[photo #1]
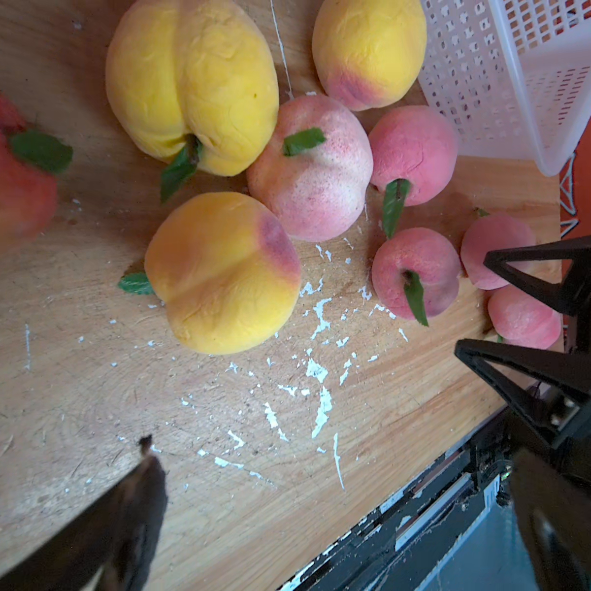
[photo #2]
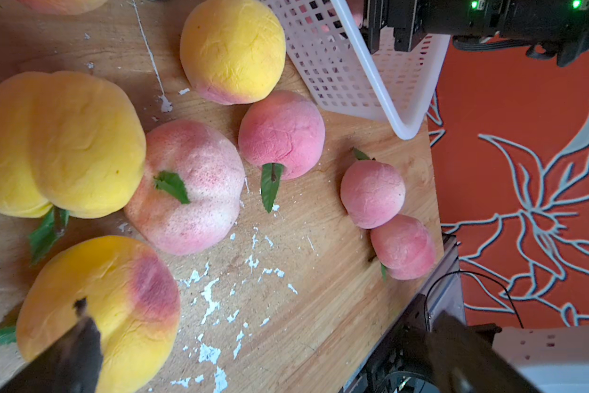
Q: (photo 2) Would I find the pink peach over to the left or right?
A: left
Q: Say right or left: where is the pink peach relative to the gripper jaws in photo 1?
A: right
